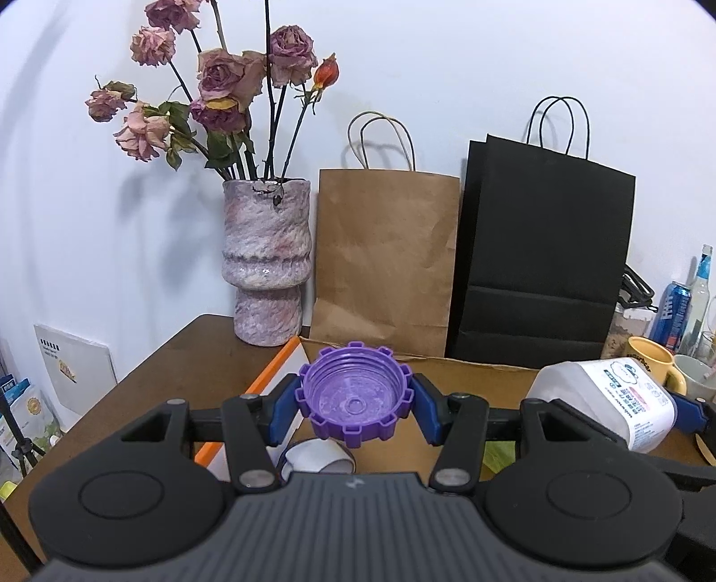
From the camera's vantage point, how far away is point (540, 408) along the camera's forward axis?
8.9cm

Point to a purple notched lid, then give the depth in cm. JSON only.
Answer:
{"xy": [353, 395], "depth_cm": 14.8}

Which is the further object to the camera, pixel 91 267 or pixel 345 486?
pixel 91 267

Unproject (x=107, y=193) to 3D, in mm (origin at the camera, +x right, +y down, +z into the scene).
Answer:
(-535, -228, 547)

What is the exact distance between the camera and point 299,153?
0.494 meters

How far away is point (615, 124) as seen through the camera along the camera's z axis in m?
0.399

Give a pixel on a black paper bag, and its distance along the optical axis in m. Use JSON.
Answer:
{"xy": [542, 264], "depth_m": 0.400}

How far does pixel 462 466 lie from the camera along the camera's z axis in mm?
64

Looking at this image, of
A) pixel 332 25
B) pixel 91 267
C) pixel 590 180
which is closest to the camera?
pixel 590 180

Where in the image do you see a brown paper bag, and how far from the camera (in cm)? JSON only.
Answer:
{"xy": [384, 264], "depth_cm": 46.8}

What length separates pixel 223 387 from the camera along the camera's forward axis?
380 mm

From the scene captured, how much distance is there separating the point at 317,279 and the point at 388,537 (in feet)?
1.569

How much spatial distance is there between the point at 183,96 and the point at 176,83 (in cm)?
4.4

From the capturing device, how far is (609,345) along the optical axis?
43.2 cm

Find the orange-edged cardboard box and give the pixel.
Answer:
(273, 371)

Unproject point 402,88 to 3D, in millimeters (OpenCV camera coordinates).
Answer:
(73, -324, 440)

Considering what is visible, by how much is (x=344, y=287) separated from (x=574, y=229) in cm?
34.6

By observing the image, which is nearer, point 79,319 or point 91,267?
point 91,267

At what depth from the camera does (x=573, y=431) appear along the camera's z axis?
0.074m

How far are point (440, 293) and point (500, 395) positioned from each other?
17.4 centimetres

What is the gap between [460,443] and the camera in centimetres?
7.5
